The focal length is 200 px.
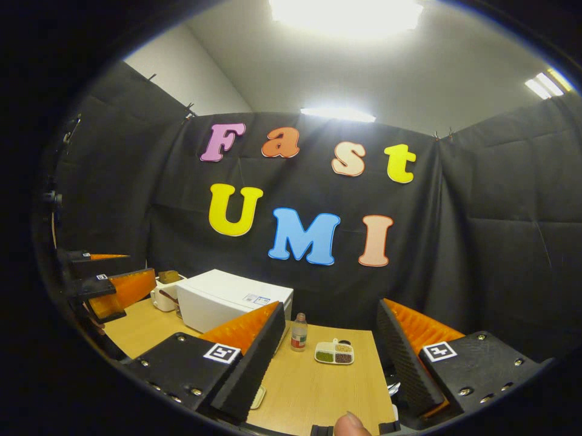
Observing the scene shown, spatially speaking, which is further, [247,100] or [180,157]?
[247,100]

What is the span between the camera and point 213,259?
101.3 cm

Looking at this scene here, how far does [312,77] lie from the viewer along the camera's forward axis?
2.04 metres

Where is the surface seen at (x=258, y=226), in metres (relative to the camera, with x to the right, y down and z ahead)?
(-0.170, 0.047, 0.999)

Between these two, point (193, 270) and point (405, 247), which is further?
point (193, 270)

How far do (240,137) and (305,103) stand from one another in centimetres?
228.5

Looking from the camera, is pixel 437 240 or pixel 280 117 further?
pixel 280 117

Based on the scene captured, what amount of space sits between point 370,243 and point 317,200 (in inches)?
14.33

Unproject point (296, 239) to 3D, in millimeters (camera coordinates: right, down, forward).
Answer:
(27, 119, 946)

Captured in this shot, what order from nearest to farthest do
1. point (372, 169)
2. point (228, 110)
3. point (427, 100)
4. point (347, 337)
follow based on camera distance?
point (347, 337)
point (372, 169)
point (427, 100)
point (228, 110)

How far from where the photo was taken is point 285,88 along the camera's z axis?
2408 mm

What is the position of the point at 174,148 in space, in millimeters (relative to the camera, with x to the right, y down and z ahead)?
(-928, -595, 1196)

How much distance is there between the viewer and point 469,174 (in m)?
0.61

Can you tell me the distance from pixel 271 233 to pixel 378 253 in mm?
543

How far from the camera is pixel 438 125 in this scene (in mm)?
2007

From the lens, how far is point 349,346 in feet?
1.95

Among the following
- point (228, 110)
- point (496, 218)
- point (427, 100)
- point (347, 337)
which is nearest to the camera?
point (496, 218)

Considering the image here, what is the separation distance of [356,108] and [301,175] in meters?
2.44

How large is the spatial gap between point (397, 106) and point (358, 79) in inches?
29.62

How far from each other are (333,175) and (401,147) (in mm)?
503

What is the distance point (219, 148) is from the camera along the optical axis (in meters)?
1.15

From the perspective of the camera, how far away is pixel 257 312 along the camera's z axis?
0.13 metres

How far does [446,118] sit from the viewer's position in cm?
178.0
